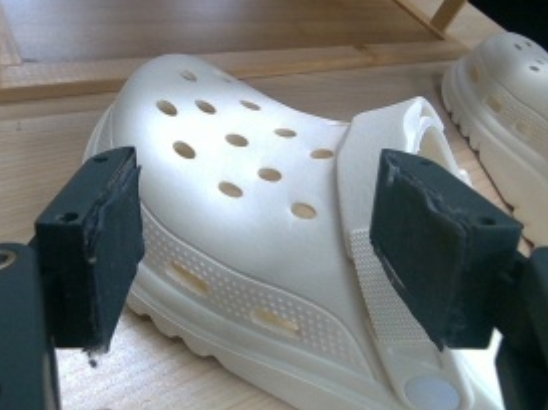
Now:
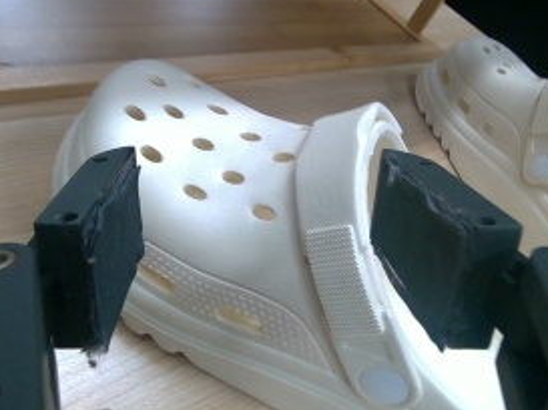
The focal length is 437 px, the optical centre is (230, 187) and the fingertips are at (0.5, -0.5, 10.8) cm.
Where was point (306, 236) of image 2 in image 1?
[350, 235]
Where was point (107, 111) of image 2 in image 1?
[137, 106]
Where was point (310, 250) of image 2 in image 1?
[355, 250]
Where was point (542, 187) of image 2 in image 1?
out of view
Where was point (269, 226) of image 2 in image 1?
[310, 225]
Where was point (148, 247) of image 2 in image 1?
[181, 246]
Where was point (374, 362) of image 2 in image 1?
[422, 370]
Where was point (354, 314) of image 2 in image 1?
[401, 319]
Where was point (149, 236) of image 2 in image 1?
[183, 235]
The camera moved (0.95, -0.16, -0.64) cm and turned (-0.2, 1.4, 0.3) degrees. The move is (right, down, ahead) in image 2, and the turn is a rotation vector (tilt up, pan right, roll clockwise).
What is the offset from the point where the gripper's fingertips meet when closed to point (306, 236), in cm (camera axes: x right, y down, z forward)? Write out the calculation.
Same point in image 1: (350, 235)
Lens distortion: small
Corrected for the turn = (350, 235) rotated by (0.2, -1.4, -0.3) degrees = (339, 233)
Parallax in x = 339 - 306 = 33 px
Pixels from centre = 339 - 230 = 109 px
Depth = (focal length × move right - pixels from centre × move ahead) / parallax = (437 × 0.95 - 109 × (-0.64)) / 33 = (415.15 - (-69.76)) / 33 = 484.91 / 33 = 14.7 cm
Right of the camera = (x - centre x) × depth / focal length = (306 - 230) × 14.7 / 437 = 2.6 cm
Down from the camera = (y - centre y) × depth / focal length = (236 - 187) × 14.7 / 437 = 1.6 cm
From the fingertips = (right, down, depth) - fingertips = (2.6, 1.6, 14.7) - (0.5, -0.5, 10.8) = (2.1, 2.1, 3.9) cm
Between the fingers? no
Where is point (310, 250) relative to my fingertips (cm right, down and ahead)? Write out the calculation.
Same point in image 1: (355, 250)
Lens distortion: small
Corrected for the turn = (355, 250) rotated by (0.2, -1.4, -0.3) degrees = (344, 247)
Parallax in x = 344 - 310 = 34 px
Pixels from centre = 344 - 230 = 114 px
Depth = (focal length × move right - pixels from centre × move ahead) / parallax = (437 × 0.95 - 114 × (-0.64)) / 34 = (415.15 - (-72.96)) / 34 = 488.11 / 34 = 14.4 cm
Right of the camera = (x - centre x) × depth / focal length = (310 - 230) × 14.4 / 437 = 2.6 cm
Down from the camera = (y - centre y) × depth / focal length = (250 - 187) × 14.4 / 437 = 2.1 cm
From the fingertips = (right, down, depth) - fingertips = (2.6, 2.1, 14.4) - (0.5, -0.5, 10.8) = (2.1, 2.6, 3.6) cm
Between the fingers? no
